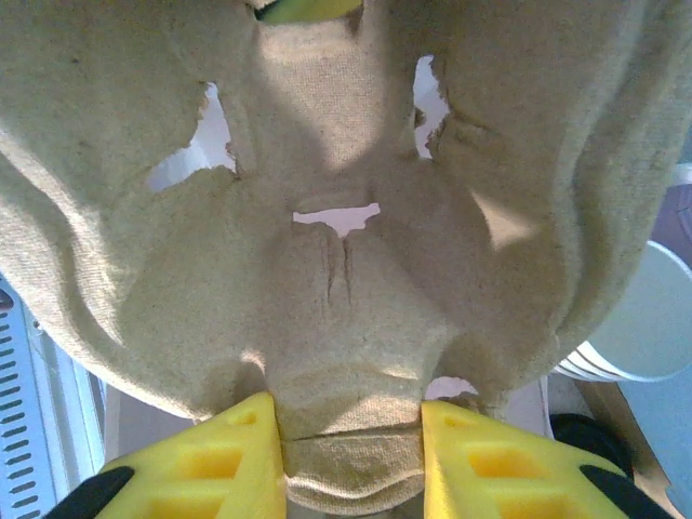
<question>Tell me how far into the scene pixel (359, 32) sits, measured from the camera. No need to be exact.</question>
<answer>About 92 millimetres.</answer>
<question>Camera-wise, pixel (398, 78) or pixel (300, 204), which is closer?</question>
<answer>Pixel (398, 78).</answer>
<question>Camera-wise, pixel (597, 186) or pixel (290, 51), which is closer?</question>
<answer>Pixel (597, 186).</answer>
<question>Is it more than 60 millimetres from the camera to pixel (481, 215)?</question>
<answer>Yes.</answer>
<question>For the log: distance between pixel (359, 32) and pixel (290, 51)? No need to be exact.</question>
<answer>About 16 millimetres.</answer>
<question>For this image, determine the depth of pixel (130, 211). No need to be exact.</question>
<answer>About 80 millimetres.</answer>
